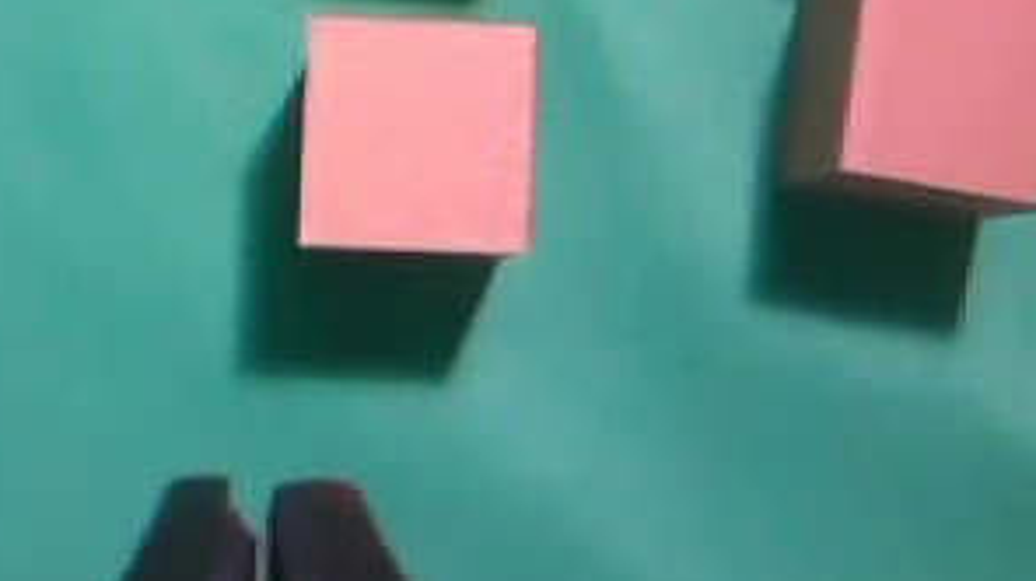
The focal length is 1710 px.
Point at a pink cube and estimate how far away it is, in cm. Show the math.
Location: (414, 103)
Edges: (307, 130), (534, 142)
Size in pixels = sqrt((534 - 307)**2 + (142 - 130)**2) = 227 px
Real size ~ 3.0 cm
Depth = focal length * real size / size in pixels = 1710 * 3.0 / 227 = 22.6 cm
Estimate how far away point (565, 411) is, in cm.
25.0
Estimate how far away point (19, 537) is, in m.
0.250
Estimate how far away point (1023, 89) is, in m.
0.227
